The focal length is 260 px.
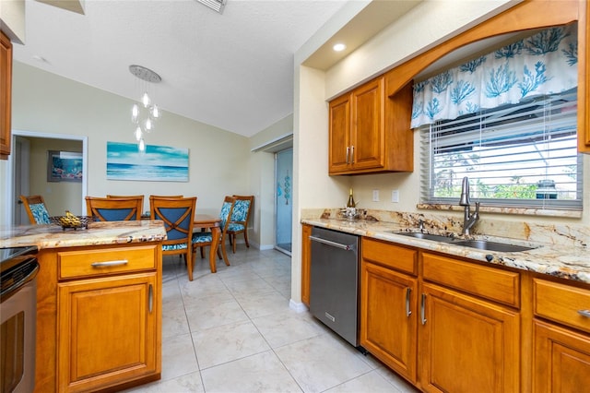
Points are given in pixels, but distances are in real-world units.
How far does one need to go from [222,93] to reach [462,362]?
13.2 feet

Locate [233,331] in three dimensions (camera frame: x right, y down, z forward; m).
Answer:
(-0.51, 1.12, 2.14)

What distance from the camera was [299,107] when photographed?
2555mm

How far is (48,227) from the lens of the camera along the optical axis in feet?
5.66

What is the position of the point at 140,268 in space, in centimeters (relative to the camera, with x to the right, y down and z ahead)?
(-86, 40, 144)

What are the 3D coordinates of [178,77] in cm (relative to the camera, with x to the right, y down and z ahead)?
(-163, -166, 362)

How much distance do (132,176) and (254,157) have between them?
230 centimetres

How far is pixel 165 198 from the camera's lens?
10.3 ft

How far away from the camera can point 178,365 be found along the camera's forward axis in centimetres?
171

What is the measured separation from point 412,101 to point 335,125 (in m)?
0.71

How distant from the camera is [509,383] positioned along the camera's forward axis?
1.06 m

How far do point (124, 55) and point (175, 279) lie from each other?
295cm

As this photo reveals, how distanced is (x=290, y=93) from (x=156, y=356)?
321 cm

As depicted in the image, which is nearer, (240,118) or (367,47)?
(367,47)

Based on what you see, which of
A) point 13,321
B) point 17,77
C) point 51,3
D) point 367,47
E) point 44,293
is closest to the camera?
point 13,321

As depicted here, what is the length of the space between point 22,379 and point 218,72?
3218mm

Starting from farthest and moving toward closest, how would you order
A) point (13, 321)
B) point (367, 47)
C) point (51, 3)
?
point (367, 47), point (51, 3), point (13, 321)

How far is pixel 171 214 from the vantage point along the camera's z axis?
10.5ft

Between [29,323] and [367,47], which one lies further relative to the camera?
[367,47]

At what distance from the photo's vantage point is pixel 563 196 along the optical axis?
4.60 ft

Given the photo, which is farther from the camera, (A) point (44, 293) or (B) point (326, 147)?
(B) point (326, 147)

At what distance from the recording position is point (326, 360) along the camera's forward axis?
5.88ft

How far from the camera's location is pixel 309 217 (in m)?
2.55
